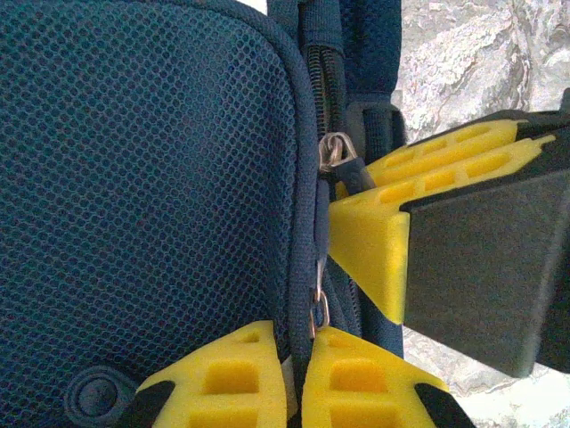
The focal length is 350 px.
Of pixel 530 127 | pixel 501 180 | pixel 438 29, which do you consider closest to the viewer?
pixel 501 180

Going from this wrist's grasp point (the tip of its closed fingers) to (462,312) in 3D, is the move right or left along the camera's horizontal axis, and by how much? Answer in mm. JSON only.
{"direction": "right", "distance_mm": 43}

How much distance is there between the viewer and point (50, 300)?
82 millimetres

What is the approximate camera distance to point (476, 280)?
0.083 m

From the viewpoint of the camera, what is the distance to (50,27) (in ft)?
0.259

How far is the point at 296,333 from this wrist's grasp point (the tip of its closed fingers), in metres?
0.018

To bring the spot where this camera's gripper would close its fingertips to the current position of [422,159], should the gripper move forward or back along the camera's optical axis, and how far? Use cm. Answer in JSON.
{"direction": "forward", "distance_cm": 1.8}

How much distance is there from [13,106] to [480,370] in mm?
321

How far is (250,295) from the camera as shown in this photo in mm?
94

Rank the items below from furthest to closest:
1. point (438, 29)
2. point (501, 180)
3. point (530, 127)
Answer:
point (438, 29), point (530, 127), point (501, 180)

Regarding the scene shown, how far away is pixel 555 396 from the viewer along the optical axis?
1.037 ft

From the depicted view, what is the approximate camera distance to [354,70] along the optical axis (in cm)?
14.8

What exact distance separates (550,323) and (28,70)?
138 mm

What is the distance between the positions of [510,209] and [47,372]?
11.1 cm

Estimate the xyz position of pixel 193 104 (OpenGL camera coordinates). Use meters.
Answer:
(-0.024, 0.028, -0.088)

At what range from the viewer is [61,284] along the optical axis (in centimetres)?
8.2

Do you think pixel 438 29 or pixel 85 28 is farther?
pixel 438 29

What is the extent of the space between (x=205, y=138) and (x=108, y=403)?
6.8cm

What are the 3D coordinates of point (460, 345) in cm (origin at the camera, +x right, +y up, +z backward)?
(4.6, -3.5, -9.3)

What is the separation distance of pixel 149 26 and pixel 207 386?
3.24 inches

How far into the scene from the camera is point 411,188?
0.095 meters

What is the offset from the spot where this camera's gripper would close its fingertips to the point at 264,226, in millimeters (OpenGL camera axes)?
(-8, 32, -1)

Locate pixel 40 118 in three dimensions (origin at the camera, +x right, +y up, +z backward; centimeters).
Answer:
(-5.8, 2.2, -8.0)

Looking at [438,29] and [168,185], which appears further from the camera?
[438,29]

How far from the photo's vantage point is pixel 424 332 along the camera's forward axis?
96 mm

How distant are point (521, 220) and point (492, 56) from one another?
25.6 centimetres
